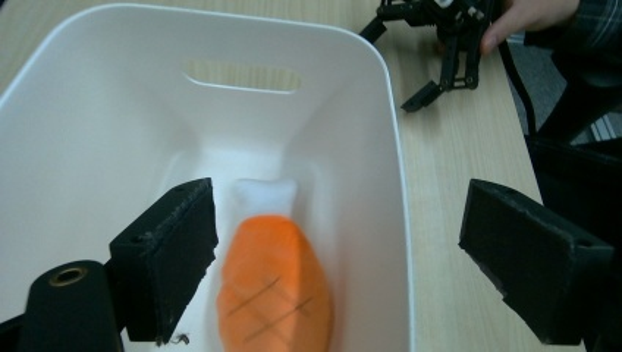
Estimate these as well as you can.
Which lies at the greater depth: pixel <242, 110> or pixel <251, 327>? Pixel <242, 110>
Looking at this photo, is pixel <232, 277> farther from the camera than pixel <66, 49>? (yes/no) Yes
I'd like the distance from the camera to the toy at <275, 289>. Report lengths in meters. 0.208 metres
